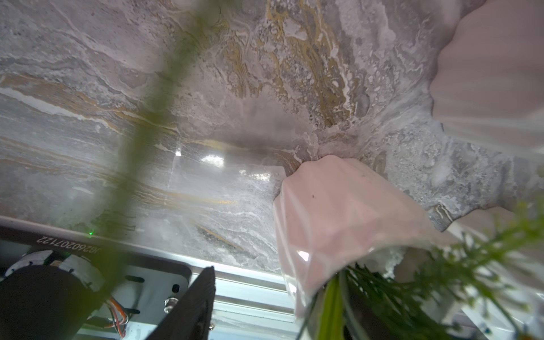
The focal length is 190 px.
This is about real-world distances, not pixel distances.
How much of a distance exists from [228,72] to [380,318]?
135 millimetres

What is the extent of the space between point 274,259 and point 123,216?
13.2cm

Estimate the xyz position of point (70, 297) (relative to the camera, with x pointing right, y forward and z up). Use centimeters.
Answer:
(-15.7, 14.9, -9.6)

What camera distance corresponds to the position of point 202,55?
118 millimetres

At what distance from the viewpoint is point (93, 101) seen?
0.123 m

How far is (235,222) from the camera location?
162 mm

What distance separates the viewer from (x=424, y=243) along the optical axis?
2.93 inches

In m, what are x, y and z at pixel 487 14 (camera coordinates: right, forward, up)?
(0.127, 0.110, 0.083)

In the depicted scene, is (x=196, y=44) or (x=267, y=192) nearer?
(x=196, y=44)

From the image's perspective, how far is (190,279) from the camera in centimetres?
17.6

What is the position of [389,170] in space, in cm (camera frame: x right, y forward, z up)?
(9.7, 15.4, -0.3)

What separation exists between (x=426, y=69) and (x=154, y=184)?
20.9 cm

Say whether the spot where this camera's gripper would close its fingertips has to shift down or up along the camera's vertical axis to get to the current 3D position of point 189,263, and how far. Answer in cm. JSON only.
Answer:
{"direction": "down", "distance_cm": 3.2}

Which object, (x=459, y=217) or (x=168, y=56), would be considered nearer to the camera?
(x=168, y=56)

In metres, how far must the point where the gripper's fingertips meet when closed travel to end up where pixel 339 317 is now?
0.035

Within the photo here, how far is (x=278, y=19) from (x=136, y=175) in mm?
140

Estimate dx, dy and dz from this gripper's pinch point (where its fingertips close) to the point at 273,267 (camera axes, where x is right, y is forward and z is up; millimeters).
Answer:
(3, 87, -40)

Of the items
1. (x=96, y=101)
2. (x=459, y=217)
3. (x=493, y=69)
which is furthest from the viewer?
(x=459, y=217)

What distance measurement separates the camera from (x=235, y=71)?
4.81 inches

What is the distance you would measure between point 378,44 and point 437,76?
0.046 metres

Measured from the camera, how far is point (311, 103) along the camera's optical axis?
13.2cm

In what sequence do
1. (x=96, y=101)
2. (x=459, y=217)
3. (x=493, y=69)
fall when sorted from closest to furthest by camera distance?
1. (x=493, y=69)
2. (x=96, y=101)
3. (x=459, y=217)

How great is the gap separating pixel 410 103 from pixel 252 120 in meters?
0.114

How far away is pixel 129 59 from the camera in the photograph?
0.116m

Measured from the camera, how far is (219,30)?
114 mm

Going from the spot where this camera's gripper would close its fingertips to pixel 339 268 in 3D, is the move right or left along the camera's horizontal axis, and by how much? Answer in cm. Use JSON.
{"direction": "right", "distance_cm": 2.7}
